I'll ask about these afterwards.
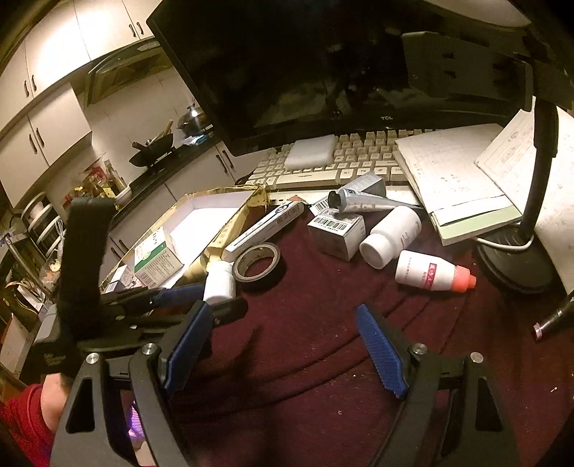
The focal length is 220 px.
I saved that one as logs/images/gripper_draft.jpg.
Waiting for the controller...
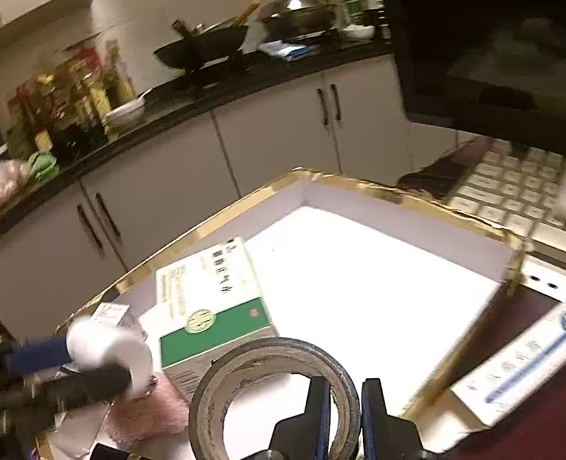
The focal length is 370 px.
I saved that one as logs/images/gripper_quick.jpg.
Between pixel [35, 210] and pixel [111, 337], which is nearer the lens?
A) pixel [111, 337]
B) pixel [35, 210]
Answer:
A
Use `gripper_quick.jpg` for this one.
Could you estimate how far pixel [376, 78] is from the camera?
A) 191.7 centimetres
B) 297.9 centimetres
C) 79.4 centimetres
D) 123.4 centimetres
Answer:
D
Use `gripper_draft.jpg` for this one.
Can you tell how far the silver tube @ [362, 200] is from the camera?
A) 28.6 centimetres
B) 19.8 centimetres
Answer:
B
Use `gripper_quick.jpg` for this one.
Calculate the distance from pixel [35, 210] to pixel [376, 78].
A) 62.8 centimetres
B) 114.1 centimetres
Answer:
B
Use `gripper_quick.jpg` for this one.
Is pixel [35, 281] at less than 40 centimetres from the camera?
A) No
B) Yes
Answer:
A
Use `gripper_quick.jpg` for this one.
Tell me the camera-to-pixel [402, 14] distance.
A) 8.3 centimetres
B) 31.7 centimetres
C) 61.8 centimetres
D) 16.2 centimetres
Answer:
B
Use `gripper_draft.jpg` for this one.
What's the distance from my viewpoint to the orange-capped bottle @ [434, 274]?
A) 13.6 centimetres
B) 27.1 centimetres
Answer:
A
